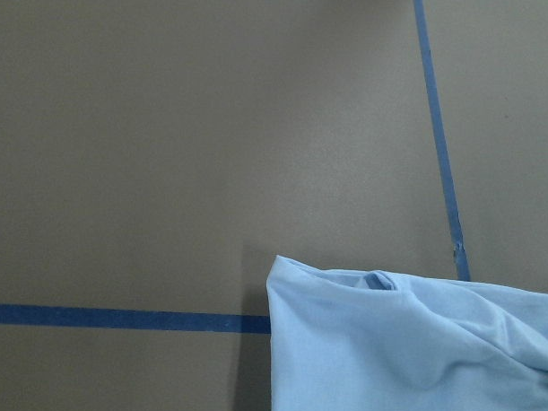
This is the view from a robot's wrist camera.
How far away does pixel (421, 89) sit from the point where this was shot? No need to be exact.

14 inches.

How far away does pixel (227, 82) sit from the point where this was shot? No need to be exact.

12 inches.

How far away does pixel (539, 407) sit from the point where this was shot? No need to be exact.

10 inches.

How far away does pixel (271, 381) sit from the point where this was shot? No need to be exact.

9 inches.

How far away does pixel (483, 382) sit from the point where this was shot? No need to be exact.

10 inches.

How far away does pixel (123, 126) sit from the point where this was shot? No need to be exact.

11 inches.

